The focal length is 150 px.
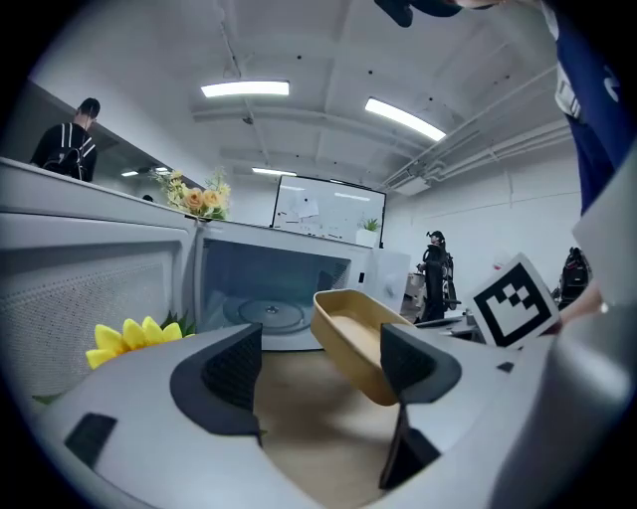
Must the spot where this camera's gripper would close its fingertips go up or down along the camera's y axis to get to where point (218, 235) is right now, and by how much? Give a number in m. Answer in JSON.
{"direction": "up", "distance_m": 0.084}

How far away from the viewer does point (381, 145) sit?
259.8 centimetres

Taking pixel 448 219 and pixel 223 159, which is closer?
pixel 448 219

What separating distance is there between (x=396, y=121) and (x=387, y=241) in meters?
3.578

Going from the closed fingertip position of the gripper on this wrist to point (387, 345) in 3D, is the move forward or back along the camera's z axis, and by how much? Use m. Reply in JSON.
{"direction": "back", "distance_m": 0.035}

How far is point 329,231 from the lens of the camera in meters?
1.562

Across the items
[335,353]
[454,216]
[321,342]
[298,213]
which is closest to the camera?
[335,353]

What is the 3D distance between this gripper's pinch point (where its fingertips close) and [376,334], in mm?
154

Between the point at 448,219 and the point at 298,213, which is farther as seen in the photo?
the point at 448,219

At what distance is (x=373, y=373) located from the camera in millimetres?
106

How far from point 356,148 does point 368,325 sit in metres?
3.986

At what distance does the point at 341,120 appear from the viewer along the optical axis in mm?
2257

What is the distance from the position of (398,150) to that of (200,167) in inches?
184.42

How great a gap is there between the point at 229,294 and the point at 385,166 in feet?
14.881

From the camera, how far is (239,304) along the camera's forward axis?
0.367 m

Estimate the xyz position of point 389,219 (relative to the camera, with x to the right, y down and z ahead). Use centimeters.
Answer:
(244.1, -120.4, 489.3)

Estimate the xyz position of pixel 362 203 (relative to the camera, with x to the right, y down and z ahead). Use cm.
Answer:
(47.7, -55.8, 157.9)

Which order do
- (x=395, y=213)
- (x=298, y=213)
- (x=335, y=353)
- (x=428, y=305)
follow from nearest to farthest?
(x=335, y=353)
(x=428, y=305)
(x=298, y=213)
(x=395, y=213)

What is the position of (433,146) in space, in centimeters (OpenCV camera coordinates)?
(200.3, -189.1, 192.9)

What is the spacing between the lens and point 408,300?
121.93 inches

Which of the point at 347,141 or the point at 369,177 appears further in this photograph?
the point at 369,177

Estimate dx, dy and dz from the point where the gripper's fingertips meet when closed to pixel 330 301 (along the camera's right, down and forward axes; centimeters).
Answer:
(1.0, 2.3, 12.0)

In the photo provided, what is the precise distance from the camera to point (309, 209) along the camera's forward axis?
1.532 metres

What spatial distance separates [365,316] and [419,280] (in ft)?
11.632

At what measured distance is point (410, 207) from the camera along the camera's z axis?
3985 millimetres

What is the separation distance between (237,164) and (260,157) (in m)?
0.817

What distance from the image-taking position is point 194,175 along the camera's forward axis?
2.812 metres
